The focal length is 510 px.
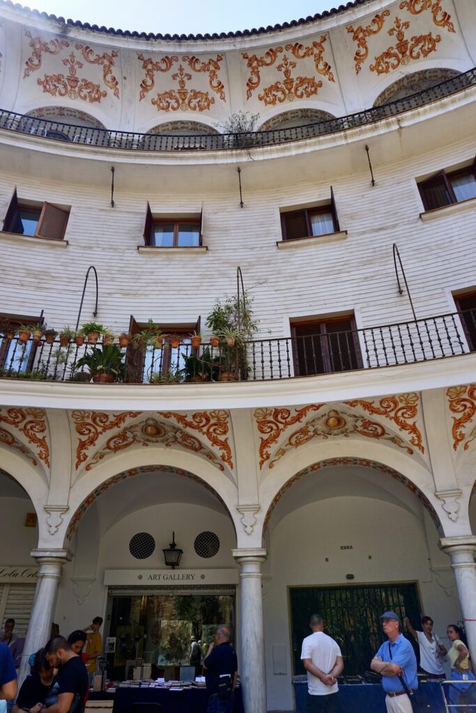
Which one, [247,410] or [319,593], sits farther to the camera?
[319,593]

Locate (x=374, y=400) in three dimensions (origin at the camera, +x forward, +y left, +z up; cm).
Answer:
(817, -219, -71)

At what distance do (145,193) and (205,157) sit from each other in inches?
66.7

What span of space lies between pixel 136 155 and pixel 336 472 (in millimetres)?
8084

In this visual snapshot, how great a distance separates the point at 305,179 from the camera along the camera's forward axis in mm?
11648

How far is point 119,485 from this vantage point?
10734 mm

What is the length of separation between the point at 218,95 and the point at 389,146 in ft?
17.2

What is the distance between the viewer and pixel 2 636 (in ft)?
29.2

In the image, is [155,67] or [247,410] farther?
[155,67]

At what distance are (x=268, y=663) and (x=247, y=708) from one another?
106 inches

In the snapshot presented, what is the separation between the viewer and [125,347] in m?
9.12

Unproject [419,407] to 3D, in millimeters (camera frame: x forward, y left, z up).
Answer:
(8227, -2920, -826)

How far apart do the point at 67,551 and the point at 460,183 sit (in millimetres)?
10310

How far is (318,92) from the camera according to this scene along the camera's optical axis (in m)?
13.2

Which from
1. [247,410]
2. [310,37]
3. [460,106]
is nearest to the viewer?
[247,410]

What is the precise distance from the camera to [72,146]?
1116 centimetres

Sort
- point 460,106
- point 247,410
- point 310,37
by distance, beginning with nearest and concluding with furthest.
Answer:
point 247,410 → point 460,106 → point 310,37

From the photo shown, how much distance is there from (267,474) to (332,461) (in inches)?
48.1

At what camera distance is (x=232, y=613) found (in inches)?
410

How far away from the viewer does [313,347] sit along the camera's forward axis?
9219mm

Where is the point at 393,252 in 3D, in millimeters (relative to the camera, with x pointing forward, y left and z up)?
(9859, -3002, 2012)

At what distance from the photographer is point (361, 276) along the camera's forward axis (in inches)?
397
